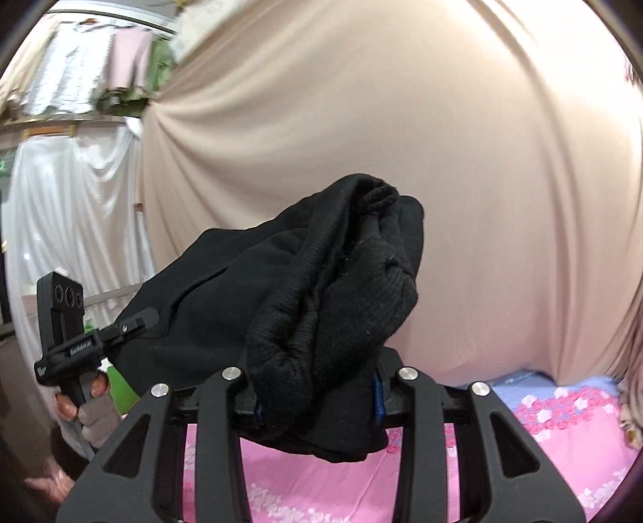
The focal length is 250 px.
The camera depth at pixel 138,136 is 753 millimeters.
The depth of pixel 175,101 is 583 millimeters.
The z-distance from the camera to pixel 269,163 is 457 millimeters.
A string stretched from pixel 162,106 to pixel 168,163 would measure 240 millimeters.
The estimated depth of pixel 129,153 from the camera is 747 millimeters.
